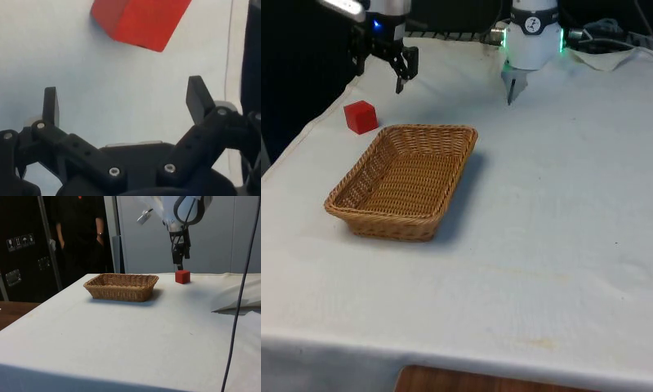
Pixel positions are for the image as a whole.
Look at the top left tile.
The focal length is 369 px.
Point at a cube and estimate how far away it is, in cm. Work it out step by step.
Pixel: (143, 16)
Edge pixels: (95, 20), (179, 20)
Size in the image = 179 - 95 = 84 px
Actual size ≈ 6.4 cm
Distance from the camera = focal length * actual size / size in the image = 369 * 6.4 / 84 = 28.1 cm
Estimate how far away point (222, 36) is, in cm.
36.7
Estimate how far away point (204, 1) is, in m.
0.335
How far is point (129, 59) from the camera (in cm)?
35.0
